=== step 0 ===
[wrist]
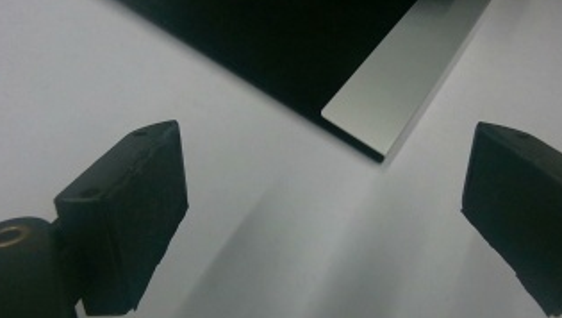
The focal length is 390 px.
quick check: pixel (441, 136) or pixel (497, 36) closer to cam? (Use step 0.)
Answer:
pixel (441, 136)
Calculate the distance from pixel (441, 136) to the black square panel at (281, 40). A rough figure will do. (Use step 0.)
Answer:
3 inches
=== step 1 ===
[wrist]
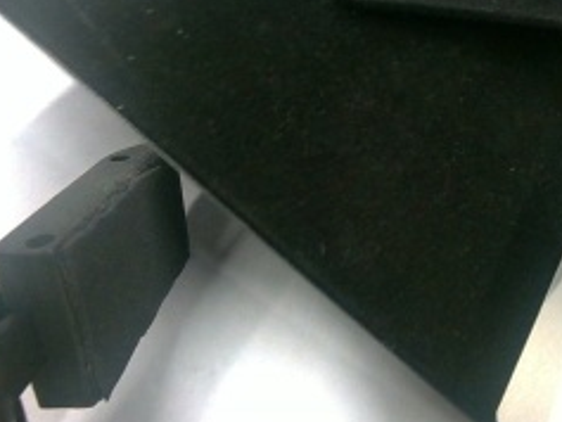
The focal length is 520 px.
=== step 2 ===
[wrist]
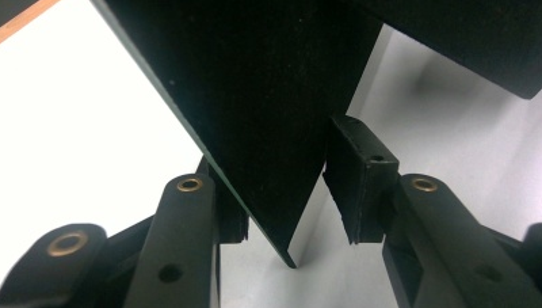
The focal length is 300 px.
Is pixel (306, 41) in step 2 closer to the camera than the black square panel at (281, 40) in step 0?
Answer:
yep
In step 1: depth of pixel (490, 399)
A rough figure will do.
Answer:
4 inches
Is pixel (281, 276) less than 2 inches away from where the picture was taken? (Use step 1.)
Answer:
nope
